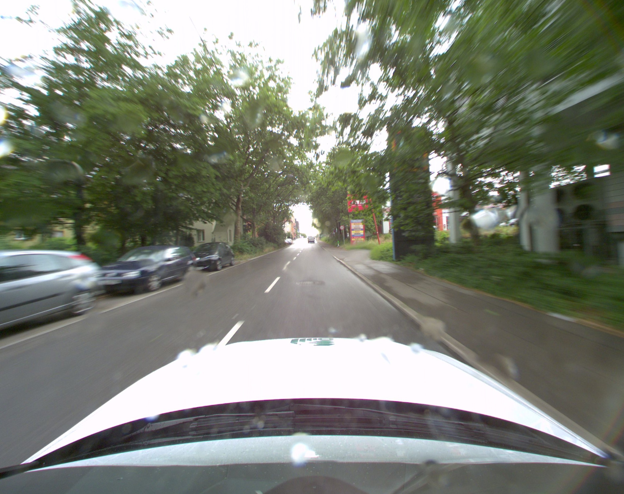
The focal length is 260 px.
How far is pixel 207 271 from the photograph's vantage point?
44.3 ft

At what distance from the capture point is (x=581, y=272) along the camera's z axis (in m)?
5.31

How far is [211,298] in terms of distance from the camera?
23.2ft

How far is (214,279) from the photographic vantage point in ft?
34.4

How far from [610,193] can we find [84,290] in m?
19.1

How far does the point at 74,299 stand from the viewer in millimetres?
5538

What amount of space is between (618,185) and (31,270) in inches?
785

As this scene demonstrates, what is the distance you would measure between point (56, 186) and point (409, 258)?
1868cm

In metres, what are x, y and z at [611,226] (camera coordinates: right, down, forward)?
(12.96, -0.91, 11.55)

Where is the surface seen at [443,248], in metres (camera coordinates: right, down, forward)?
(5.86, 0.07, 11.82)

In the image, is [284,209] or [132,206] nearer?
[132,206]

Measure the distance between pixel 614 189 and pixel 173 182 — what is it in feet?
71.2

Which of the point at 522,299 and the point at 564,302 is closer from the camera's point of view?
the point at 564,302

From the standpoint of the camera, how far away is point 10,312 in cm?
438

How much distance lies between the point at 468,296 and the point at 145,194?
15.8 metres

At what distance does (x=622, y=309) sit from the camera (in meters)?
3.95

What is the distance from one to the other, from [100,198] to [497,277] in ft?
80.8

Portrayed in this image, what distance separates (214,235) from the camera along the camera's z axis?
34587 millimetres

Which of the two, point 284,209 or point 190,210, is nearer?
point 190,210

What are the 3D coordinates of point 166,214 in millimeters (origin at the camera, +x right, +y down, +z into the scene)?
(-12598, -2753, 22460)

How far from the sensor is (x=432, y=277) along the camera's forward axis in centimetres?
885

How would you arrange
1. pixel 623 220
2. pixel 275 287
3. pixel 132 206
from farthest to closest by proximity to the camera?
pixel 132 206
pixel 623 220
pixel 275 287

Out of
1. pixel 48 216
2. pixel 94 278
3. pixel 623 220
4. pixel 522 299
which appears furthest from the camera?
pixel 48 216
